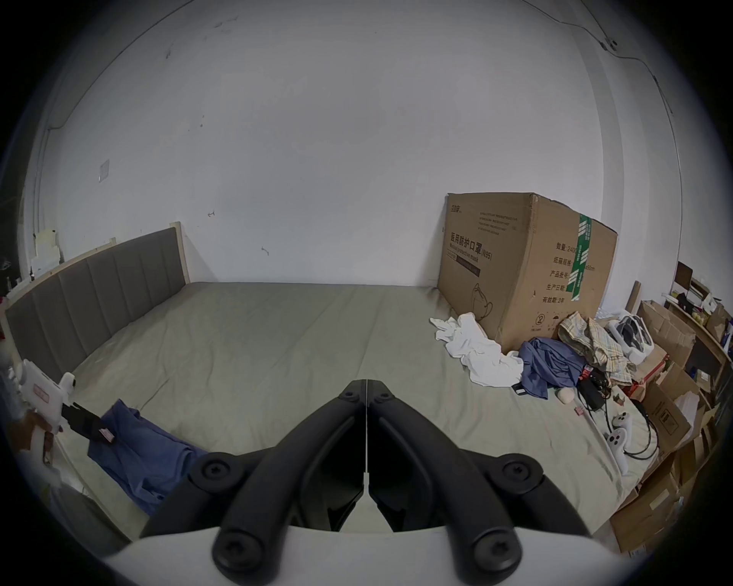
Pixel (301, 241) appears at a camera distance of 1050 mm.
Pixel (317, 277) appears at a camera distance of 1126 mm.
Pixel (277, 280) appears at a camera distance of 1124 mm.
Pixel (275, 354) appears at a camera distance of 569 mm.
